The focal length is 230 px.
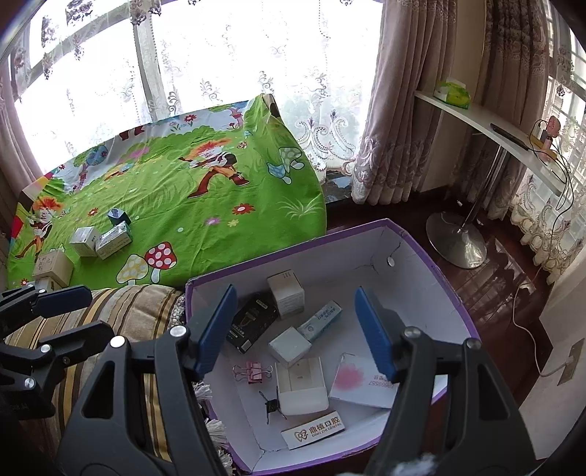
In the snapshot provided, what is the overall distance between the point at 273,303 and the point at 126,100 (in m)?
0.900

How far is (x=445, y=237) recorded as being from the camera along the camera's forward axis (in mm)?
1068

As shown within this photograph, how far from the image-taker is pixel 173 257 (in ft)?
0.953

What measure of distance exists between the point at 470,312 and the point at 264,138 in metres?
1.146

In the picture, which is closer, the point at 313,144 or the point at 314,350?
the point at 314,350

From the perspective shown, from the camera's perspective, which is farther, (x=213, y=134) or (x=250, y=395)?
(x=213, y=134)

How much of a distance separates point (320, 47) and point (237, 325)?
930 mm

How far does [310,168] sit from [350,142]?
800mm

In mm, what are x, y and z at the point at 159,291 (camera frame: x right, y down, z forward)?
(-167, 78, 231)

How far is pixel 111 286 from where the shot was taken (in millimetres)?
250

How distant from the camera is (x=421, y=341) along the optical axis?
0.067 m

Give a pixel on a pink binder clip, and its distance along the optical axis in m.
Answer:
[253, 371], 0.264 m

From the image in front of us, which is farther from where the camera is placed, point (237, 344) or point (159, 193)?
point (159, 193)

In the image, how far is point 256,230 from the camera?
321 millimetres

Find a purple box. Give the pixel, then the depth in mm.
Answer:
[432,270], 260 mm

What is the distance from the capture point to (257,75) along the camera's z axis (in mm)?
678

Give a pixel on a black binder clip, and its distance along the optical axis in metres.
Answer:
[272, 406], 0.229 metres

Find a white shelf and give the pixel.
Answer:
(487, 124)

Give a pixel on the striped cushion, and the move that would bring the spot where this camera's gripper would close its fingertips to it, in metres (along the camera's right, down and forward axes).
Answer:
(121, 311), offset (-0.181, 0.050, 0.037)

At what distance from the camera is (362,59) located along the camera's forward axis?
0.725 meters

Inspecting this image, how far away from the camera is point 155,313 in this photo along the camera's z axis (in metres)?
0.195

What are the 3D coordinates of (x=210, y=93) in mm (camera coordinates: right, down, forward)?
(-310, -479, 664)
